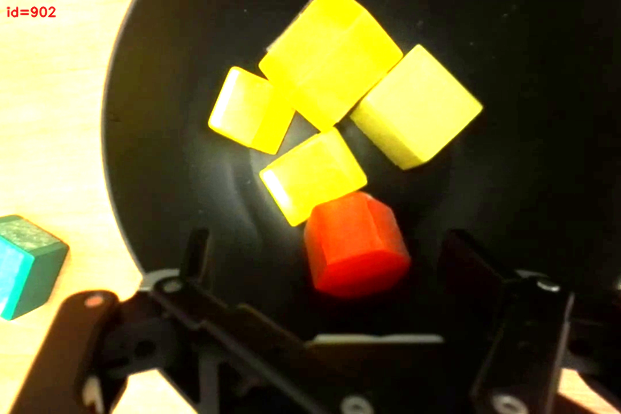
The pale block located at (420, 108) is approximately 38 millimetres in width.
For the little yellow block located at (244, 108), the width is 34 millimetres.
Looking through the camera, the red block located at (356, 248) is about 150 millimetres away.
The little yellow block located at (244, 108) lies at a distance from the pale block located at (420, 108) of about 68 millimetres.
